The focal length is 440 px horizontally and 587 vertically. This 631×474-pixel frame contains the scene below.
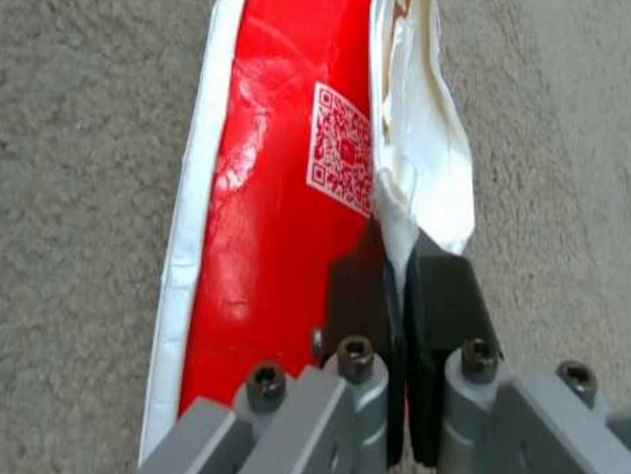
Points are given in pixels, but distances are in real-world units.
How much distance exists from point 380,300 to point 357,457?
0.099ft

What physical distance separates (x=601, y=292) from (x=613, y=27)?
16.5 cm

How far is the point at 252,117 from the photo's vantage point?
5.89 inches

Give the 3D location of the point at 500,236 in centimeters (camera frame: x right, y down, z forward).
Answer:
(9.1, 0.0, 21.1)

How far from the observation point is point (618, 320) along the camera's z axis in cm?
23.5

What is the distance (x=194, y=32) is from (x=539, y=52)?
0.206 meters

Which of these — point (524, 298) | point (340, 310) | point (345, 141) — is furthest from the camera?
point (524, 298)

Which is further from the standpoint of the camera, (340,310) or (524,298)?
(524,298)

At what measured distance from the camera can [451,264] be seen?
115 mm

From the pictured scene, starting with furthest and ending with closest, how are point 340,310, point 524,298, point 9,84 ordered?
1. point 524,298
2. point 9,84
3. point 340,310

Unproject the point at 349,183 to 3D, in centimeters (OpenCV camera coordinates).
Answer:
(1.3, -1.4, 15.8)

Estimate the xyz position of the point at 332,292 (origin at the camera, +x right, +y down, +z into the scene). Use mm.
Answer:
(5, 11, 113)

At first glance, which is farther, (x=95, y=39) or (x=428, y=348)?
(x=95, y=39)

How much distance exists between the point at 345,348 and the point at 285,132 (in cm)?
7.7

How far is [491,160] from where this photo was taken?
220mm

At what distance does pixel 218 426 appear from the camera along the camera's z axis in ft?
0.257

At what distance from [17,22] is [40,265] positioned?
0.056 m

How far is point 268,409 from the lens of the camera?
0.087m

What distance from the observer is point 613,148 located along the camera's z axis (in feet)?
0.890

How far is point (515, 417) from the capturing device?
7.5cm

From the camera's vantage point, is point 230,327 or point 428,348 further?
point 230,327

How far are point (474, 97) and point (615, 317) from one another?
0.125 m

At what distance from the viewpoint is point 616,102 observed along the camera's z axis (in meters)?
0.285
